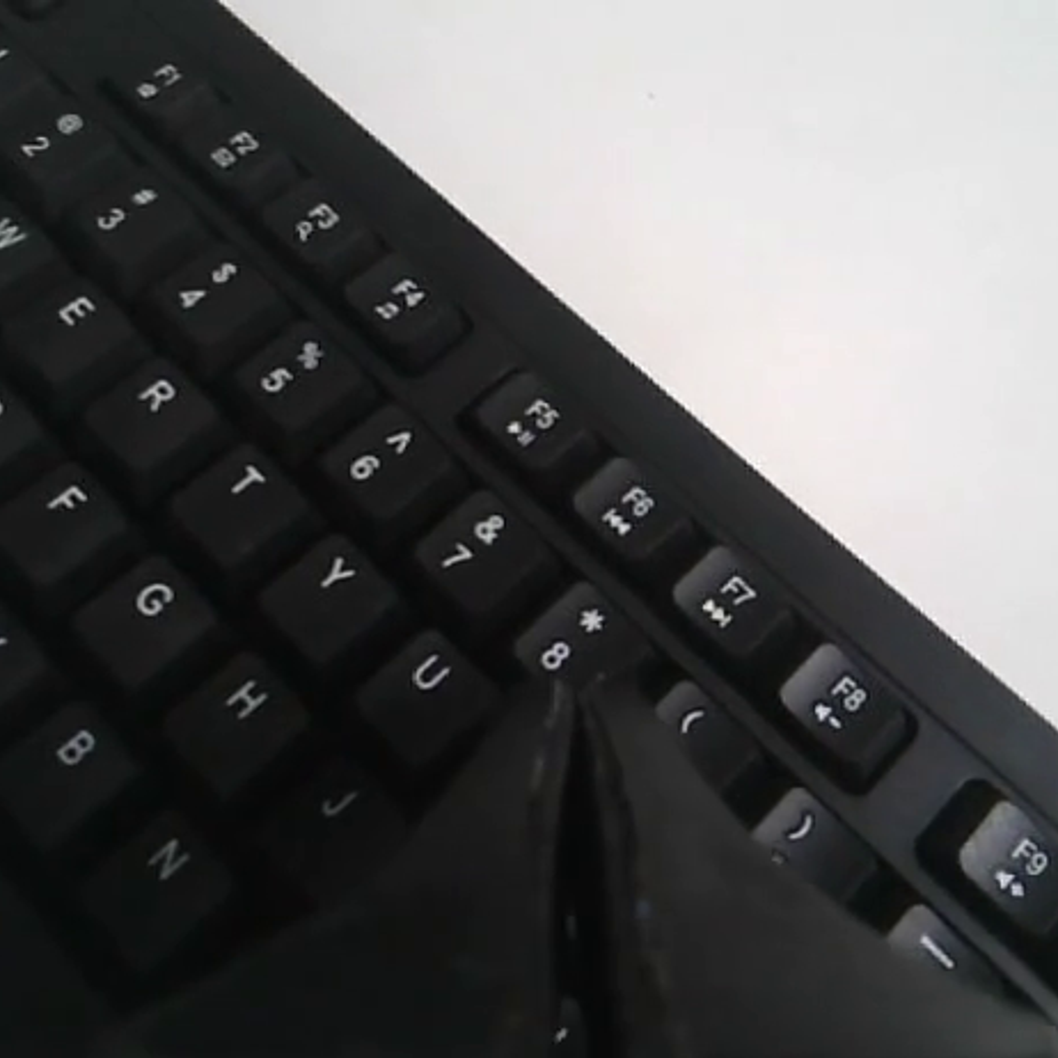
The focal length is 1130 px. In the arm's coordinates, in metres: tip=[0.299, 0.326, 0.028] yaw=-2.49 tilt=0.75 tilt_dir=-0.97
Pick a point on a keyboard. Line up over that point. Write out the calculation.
Keyboard: pixel (232, 475)
Going straight down, the gripper lands at: (560, 839)
Error right in the picture ≈ -0.046 m
Error up in the picture ≈ 0.047 m
Picture right, in the arm's axes = (cos(yaw), sin(yaw)) = (cos(-2.49), sin(-2.49)) = (-0.795, -0.606)
Picture up, in the arm's axes = (-sin(yaw), cos(yaw)) = (0.606, -0.795)
Move = error right * picture right + error up * picture up = -0.046 * (-0.795, -0.606) + 0.047 * (0.606, -0.795) = (0.065, -0.009) m
Target = tip + move = (0.299, 0.326) + (0.065, -0.009) = (0.364, 0.317) m
Distance to move = sqrt(0.065^2 + (-0.009)^2) = 0.066 m
Already lined up (within 0.02 m)? 0.066 >= 0.02, so no
